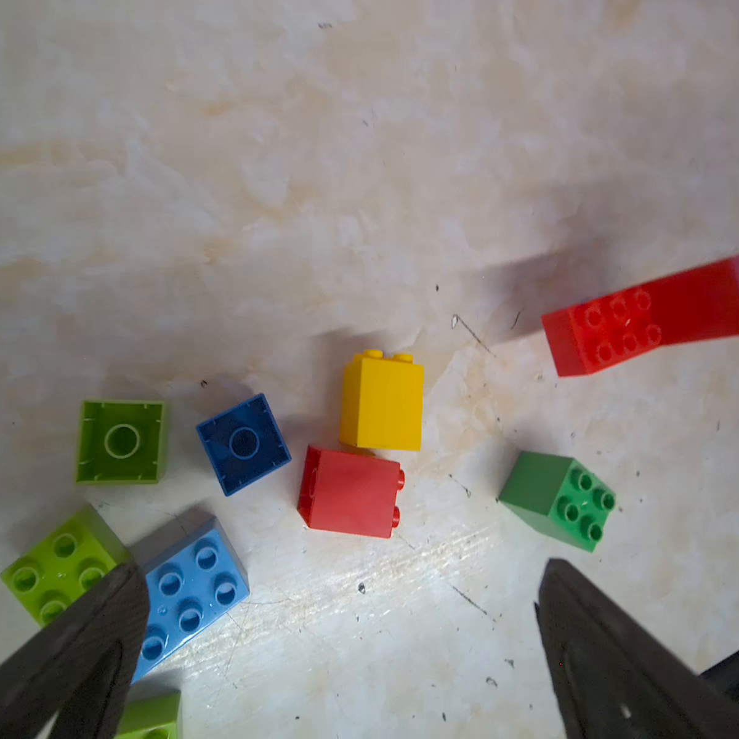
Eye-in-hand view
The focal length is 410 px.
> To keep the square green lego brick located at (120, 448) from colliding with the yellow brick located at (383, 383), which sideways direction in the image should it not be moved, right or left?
Right.
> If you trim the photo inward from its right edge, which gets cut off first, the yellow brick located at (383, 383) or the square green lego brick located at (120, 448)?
The yellow brick.
